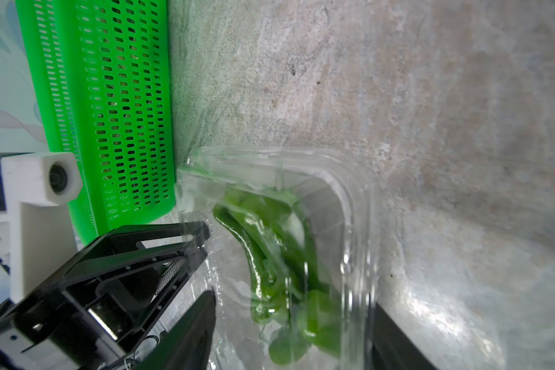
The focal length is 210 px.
Prompt: Give me the in-plane correction for aiming the gripper at the green basket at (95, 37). Answer in mm. Roughly is fine. Leave out the unit. Count right and down as positive.
Response: (-168, -110)

Prompt: What's the forward offset of the green basket from the fingertips along the tool axis (mm)? Roughly is fine. Leave out the unit.
Response: 151

